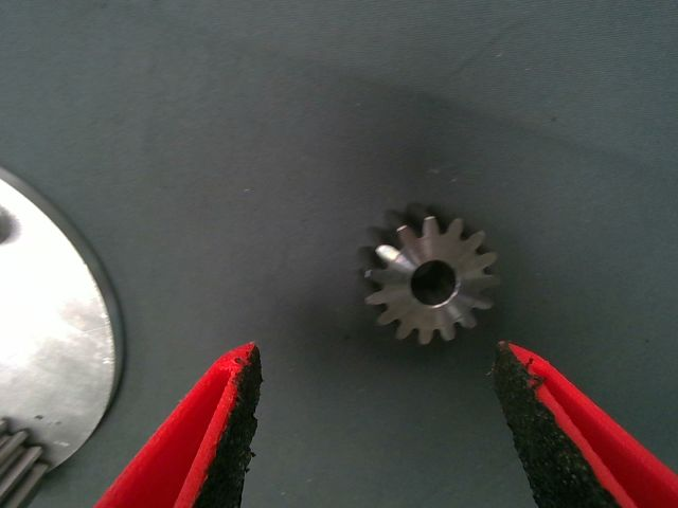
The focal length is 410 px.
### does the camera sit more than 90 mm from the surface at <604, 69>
Yes

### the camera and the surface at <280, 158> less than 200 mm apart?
Yes

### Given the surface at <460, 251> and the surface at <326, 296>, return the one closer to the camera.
The surface at <460, 251>

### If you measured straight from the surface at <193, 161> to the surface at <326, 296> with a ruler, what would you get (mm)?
Approximately 67 mm

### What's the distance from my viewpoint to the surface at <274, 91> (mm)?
Approximately 133 mm

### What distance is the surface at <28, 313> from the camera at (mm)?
Approximately 139 mm

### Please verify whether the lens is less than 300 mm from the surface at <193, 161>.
Yes

